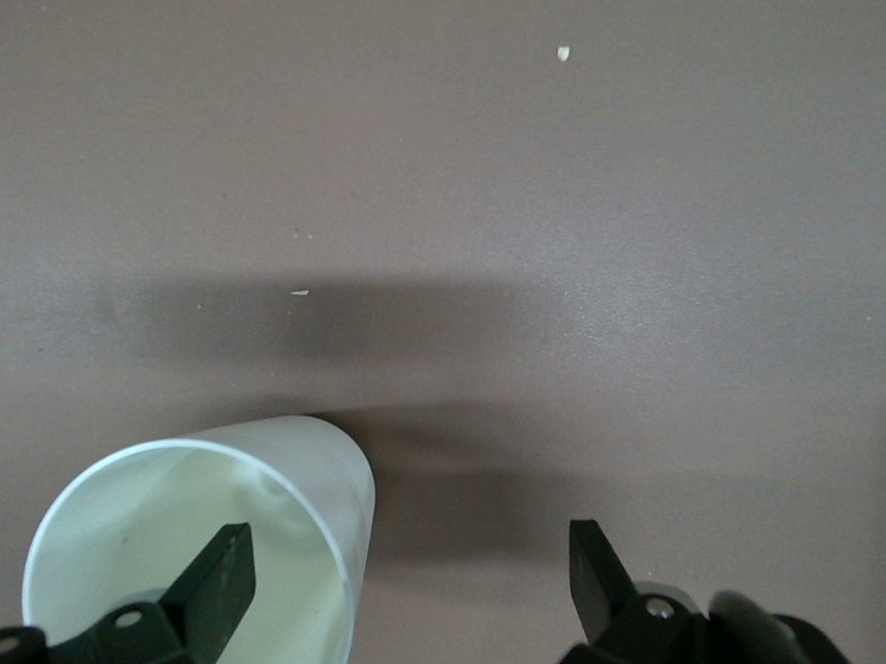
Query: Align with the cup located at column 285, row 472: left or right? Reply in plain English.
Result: It's left for the cup located at column 285, row 472.
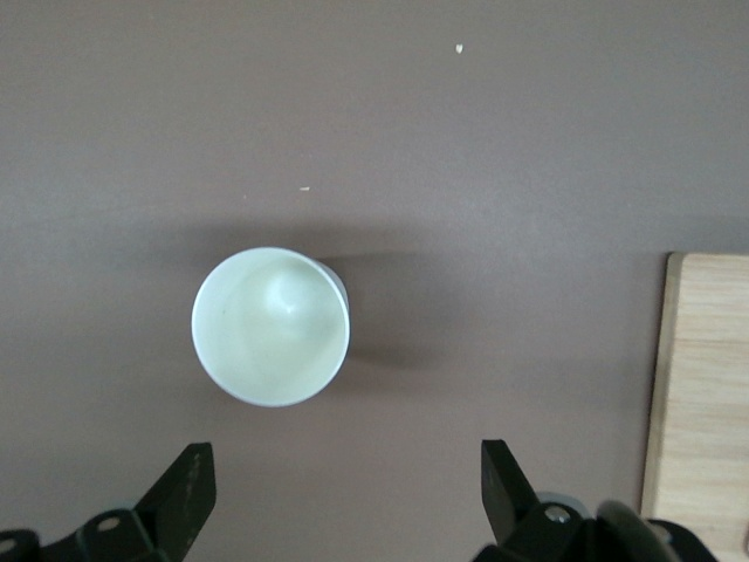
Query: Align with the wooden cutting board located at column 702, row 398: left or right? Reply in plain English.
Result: It's right for the wooden cutting board located at column 702, row 398.
